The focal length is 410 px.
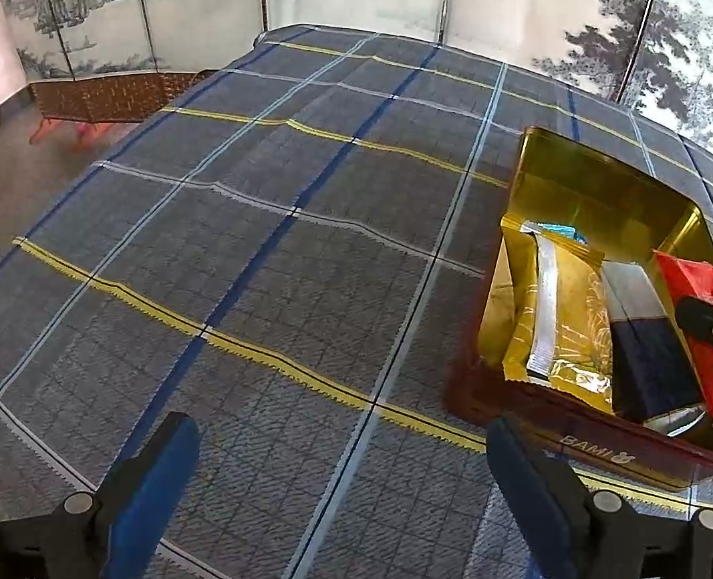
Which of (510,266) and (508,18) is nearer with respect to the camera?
(510,266)

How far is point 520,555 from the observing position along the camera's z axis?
15.2 cm

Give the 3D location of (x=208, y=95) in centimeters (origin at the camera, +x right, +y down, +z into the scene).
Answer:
(-16.6, -22.3, 41.0)

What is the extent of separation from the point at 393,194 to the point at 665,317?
0.211 meters

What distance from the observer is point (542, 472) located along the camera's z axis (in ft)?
0.253

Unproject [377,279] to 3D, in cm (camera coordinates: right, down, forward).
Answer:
(1.3, -0.6, 25.0)

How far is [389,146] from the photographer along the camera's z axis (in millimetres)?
346

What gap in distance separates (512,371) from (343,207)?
178 mm

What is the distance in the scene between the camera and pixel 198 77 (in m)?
1.221

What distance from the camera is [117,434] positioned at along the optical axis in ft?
0.585

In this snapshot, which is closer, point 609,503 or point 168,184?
point 609,503

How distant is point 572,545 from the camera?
0.058 meters

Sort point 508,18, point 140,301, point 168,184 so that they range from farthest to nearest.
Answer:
point 508,18, point 168,184, point 140,301

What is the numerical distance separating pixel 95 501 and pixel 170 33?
1.488 meters

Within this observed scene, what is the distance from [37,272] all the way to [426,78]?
1.513ft

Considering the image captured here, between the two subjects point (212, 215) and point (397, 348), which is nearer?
point (397, 348)

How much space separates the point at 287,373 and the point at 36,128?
246.4 cm

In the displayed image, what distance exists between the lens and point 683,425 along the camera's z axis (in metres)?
0.150

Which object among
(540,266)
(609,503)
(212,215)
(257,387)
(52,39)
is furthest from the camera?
(52,39)

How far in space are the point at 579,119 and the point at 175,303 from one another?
492mm

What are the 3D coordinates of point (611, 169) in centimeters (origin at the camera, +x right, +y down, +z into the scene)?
(21.3, -10.2, 28.7)

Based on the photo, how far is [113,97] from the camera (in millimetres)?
1362

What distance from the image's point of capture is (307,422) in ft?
0.630
